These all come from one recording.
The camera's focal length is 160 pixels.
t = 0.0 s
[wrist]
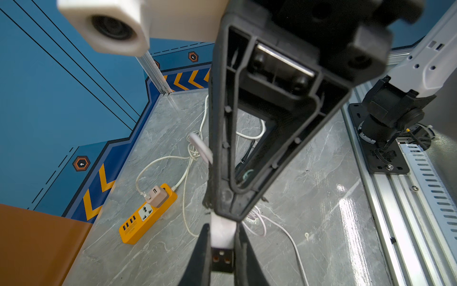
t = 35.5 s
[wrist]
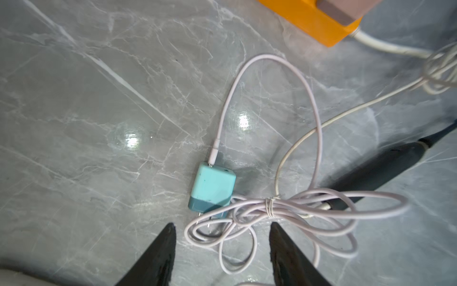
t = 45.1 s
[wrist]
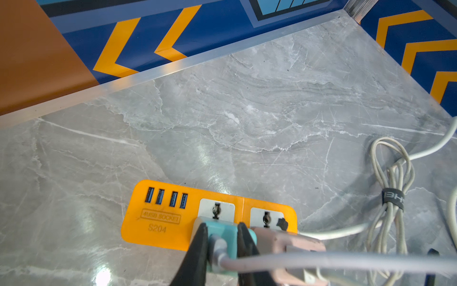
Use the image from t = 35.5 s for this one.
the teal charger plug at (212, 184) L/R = Left
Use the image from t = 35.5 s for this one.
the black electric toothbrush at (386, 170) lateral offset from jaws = 19.4 cm to the right
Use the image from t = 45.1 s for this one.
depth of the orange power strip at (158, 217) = 14.1 cm
